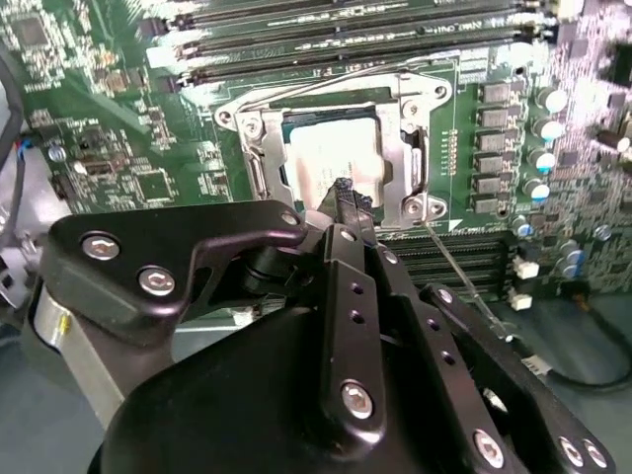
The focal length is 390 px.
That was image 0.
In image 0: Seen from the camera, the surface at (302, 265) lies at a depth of 11.2 cm.
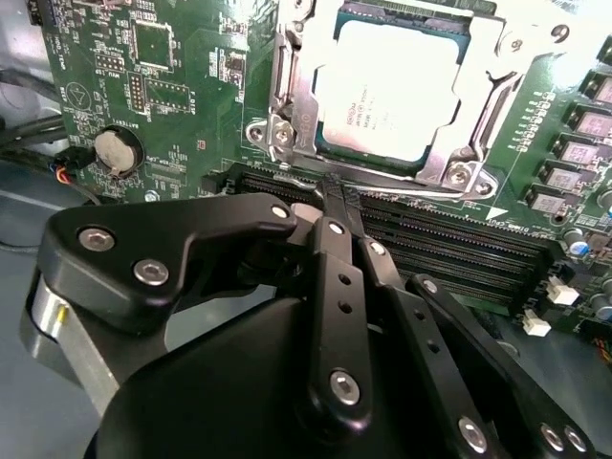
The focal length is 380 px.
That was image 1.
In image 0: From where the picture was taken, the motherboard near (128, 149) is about 18.7 cm away.
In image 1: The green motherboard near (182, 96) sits 15.7 cm from the camera.
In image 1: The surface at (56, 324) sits 7.2 cm from the camera.
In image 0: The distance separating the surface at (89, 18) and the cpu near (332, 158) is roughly 11.5 cm.
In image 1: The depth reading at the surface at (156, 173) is 18.3 cm.
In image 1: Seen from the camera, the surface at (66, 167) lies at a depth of 17.1 cm.
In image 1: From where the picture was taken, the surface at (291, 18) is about 12.6 cm away.
